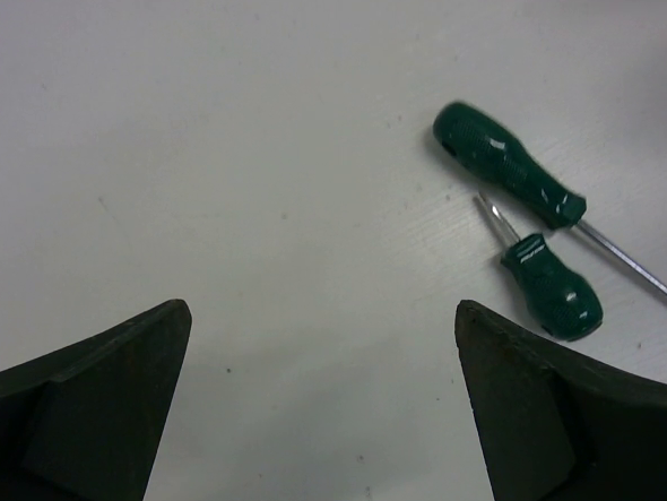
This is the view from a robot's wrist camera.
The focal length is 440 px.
1. The surface at (289, 314) and the surface at (11, 394): distance?
7.8 in.
2. Say which is nearer to the lens: the surface at (522, 416) or the surface at (195, 472).
The surface at (522, 416).
3. Answer this for the image: the surface at (282, 35) closer to the camera than the surface at (11, 394)? True or false?
False.
4. Is the surface at (67, 435) less than 4.9 in away from where the picture was taken? True or false?
True.
5. What's the camera depth reading for the surface at (607, 484)?
2.6 in.
6. From the camera, how far is the surface at (289, 314)?
10.5 in.
